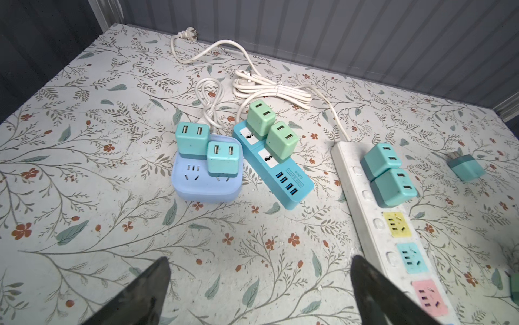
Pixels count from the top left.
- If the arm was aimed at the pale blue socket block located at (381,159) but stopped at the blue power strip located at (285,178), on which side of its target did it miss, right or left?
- left
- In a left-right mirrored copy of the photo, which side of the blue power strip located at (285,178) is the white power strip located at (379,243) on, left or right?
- left
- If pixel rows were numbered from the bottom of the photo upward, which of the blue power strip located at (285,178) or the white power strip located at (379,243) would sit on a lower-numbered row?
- the white power strip
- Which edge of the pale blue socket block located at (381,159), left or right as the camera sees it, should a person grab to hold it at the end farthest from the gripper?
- right
